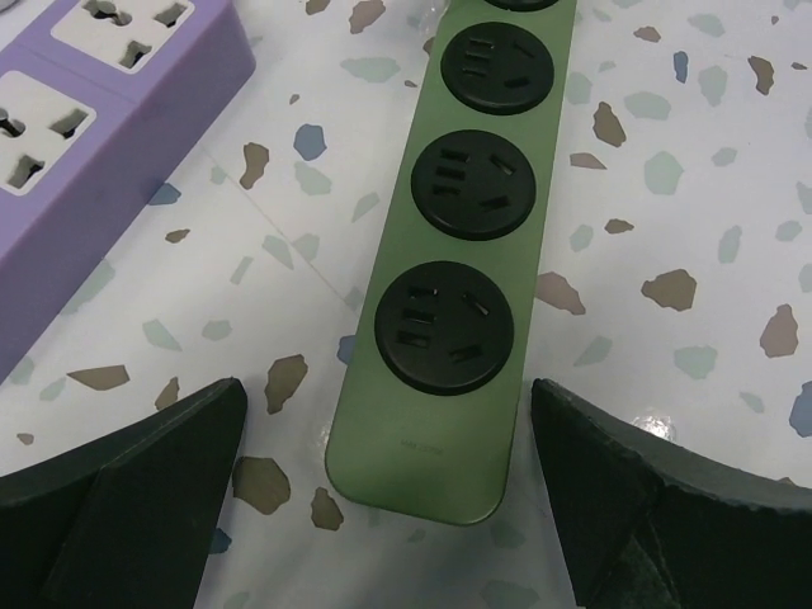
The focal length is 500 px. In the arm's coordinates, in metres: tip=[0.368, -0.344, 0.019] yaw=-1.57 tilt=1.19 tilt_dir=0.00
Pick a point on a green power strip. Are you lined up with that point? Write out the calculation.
Green power strip: at (421, 437)
Where the gripper would land if it went straight down: (386, 390)
Offset right in the image ≈ 0.010 m
Offset up in the image ≈ -0.016 m
Image right, in the arm's axes = (cos(yaw), sin(yaw)) = (cos(-1.57), sin(-1.57)) = (0.001, -1.000)
Image up, in the arm's axes = (-sin(yaw), cos(yaw)) = (1.000, 0.001)
Move = offset right × image right + offset up × image up = 0.010 × (0.001, -1.000) + (-0.016) × (1.000, 0.001) = (-0.016, -0.010) m
Target = tip + move = (0.368, -0.344) + (-0.016, -0.010) = (0.352, -0.354) m
Length of the move = √((-0.016)² + (-0.010)²) = 0.019 m
Lined up (within 0.02 m)? 0.019 < 0.02, so yes
